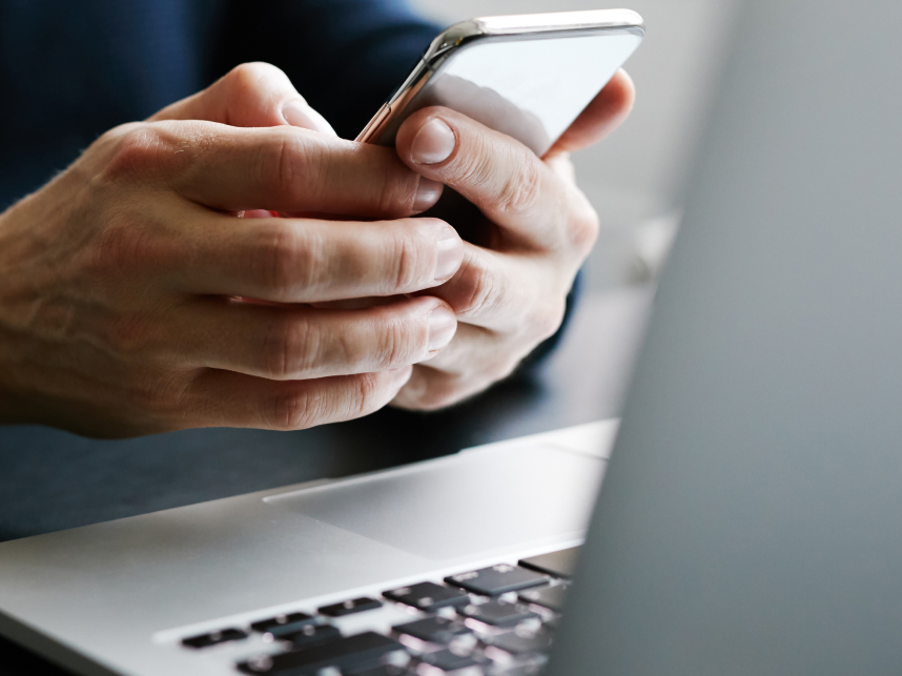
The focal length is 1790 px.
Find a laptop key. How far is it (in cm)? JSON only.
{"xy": [498, 578], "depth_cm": 41.9}
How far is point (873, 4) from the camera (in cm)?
31.9
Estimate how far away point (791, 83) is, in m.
0.32
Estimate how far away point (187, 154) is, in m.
0.46
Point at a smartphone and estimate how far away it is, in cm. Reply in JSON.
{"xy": [514, 72], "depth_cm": 45.0}
